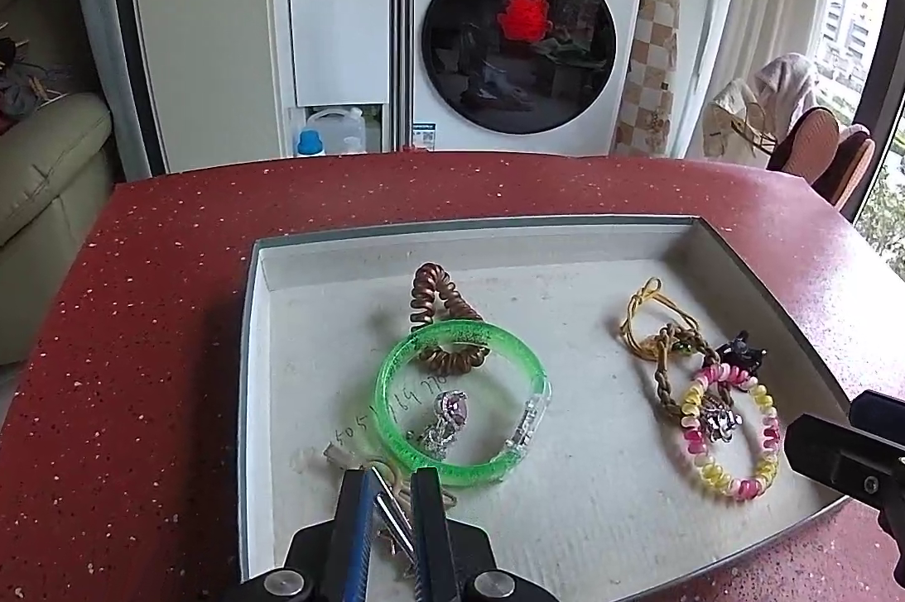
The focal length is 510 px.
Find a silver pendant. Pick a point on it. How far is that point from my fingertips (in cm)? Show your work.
Where the fingertips would meet: at (392, 486), depth: about 13.1 cm
Silver pendant: at (445, 425), depth: about 20.9 cm
Ahead = object depth - fingertip depth = 20.9 - 13.1 = 7.8 cm
Right of the fingertips: about 2.2 cm
Down from the fingertips: about -0.5 cm
Total distance = sqrt(ahead^2 + right^2 + down^2) = sqrt(7.8^2 + 2.2^2 + (-0.5)^2) = 8.1 cm
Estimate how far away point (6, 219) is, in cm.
61.1
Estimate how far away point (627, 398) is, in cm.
23.2
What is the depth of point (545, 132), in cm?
122.7
